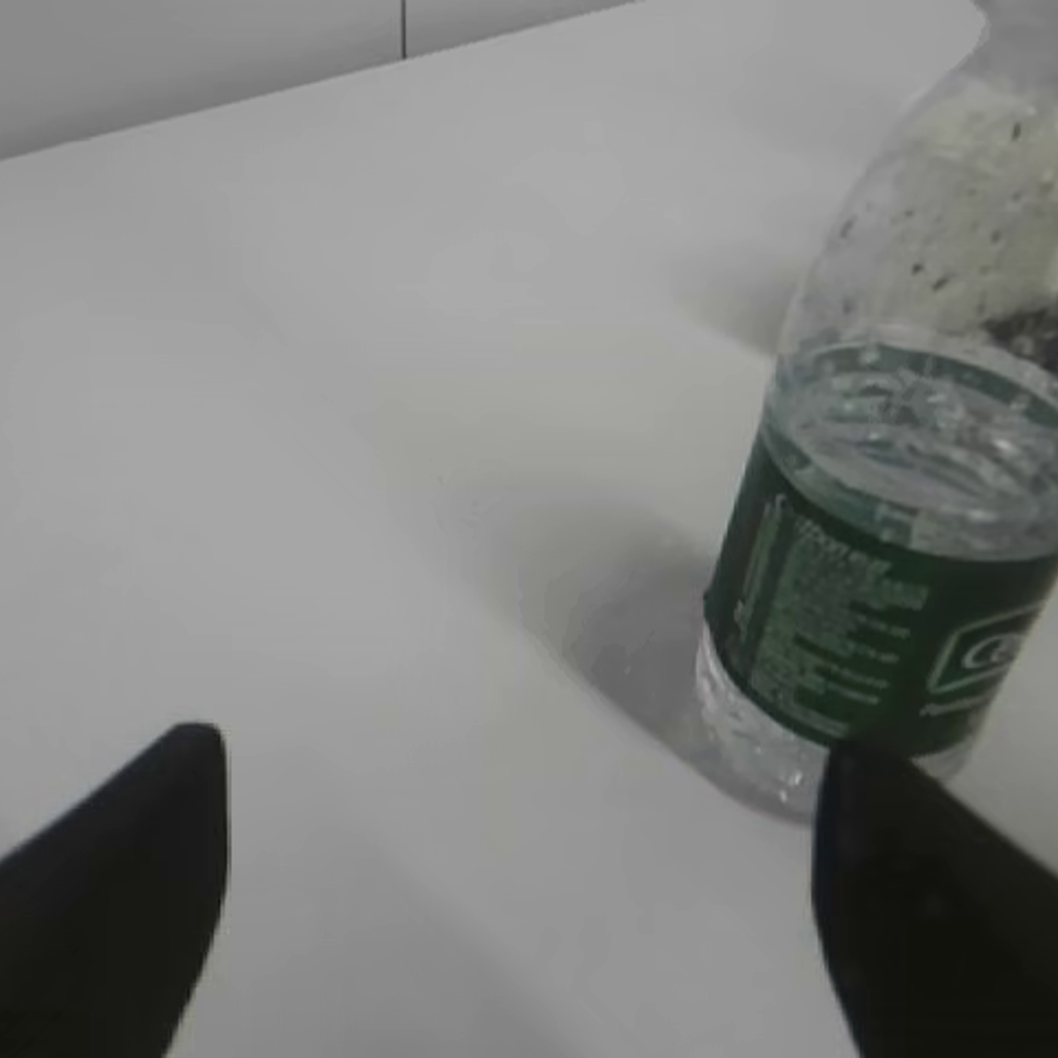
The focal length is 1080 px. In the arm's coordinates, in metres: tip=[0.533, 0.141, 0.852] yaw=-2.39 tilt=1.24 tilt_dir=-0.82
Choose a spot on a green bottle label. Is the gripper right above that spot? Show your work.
Green bottle label: at (849, 633)
Going straight down, the gripper lands: below the picture
Error right in the picture ≈ 0.056 m
Error up in the picture ≈ 0.061 m
Picture right, in the arm's axes = (cos(yaw), sin(yaw)) = (cos(-2.39), sin(-2.39)) = (-0.731, -0.683)
Picture up, in the arm's axes = (-sin(yaw), cos(yaw)) = (0.683, -0.731)
Move = error right · picture right + error up · picture up = 0.056 · (-0.731, -0.683) + 0.061 · (0.683, -0.731) = (0.001, -0.083) m
Goal = tip + move = (0.533, 0.141) + (0.001, -0.083) = (0.534, 0.058) m
Distance to move = √(0.001² + (-0.083)²) = 0.083 m
Lined up (within 0.02 m)? 0.083 ≥ 0.02, so no
